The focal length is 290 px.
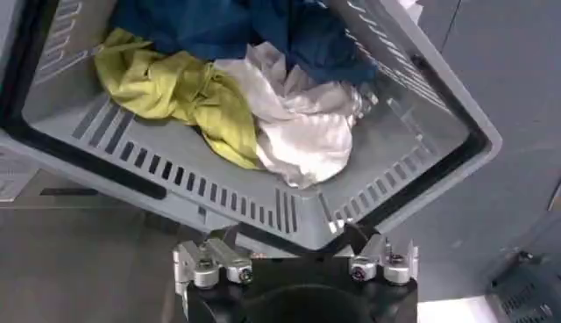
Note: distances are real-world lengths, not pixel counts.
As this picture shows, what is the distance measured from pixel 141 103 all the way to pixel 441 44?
0.433 meters

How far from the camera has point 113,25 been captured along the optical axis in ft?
1.029

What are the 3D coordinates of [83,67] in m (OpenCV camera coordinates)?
(-0.212, -0.103, 0.312)

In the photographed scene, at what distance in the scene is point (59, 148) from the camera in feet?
0.901

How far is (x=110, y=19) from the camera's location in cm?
31.0

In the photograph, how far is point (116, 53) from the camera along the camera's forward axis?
321mm

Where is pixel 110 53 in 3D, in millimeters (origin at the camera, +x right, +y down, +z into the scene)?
(-185, -119, 315)

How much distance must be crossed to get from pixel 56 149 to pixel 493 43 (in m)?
0.604

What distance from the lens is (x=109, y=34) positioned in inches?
12.68

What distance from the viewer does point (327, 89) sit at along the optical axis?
37.4 cm

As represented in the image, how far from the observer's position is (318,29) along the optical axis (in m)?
0.340

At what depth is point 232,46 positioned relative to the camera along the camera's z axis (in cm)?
33.2

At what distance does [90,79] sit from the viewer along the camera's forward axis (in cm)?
32.1

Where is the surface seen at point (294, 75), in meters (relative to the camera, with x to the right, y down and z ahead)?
(0.021, -0.111, 0.371)
